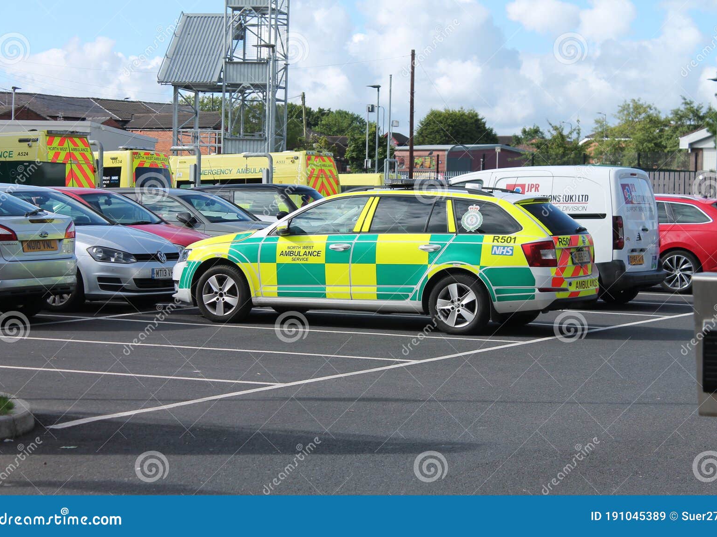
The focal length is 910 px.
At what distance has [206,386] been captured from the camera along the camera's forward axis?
24.2ft

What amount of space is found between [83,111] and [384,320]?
7093cm

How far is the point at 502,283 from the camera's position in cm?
987

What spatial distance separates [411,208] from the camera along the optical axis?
10.6 meters

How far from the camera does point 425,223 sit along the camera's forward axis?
10435mm

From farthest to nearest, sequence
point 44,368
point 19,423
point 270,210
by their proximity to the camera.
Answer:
point 270,210 > point 44,368 > point 19,423

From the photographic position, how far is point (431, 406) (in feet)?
22.0

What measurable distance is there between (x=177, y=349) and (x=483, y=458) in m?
4.78

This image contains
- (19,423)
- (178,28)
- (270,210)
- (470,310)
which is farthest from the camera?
(178,28)

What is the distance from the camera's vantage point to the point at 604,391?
735 cm

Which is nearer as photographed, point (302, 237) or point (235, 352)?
point (235, 352)

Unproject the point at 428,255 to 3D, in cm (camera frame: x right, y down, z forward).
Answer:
(78, -15, 1018)

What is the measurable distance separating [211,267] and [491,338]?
11.8ft

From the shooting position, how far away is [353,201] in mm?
10852

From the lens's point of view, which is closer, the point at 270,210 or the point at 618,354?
the point at 618,354

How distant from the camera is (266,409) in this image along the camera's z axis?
21.5 ft

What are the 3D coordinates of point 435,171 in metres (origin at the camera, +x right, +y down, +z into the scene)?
(5.06, -6.44, 60.33)

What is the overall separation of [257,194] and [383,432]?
12.0m

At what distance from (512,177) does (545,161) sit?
20.5m

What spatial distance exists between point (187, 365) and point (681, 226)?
1007cm

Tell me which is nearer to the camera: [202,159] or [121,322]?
[121,322]

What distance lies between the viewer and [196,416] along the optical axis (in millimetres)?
6320

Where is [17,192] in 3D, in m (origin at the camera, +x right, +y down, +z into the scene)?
(-4.64, -1.03, 12.47)
